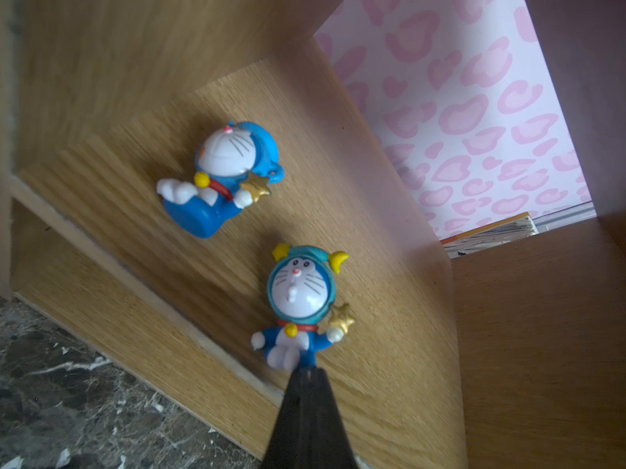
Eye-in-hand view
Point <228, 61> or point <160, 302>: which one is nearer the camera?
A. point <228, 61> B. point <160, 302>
B
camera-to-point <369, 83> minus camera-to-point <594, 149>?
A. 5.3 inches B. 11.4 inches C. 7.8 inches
C
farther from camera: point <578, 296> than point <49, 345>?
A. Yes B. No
A
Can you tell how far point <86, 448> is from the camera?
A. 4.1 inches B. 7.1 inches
B
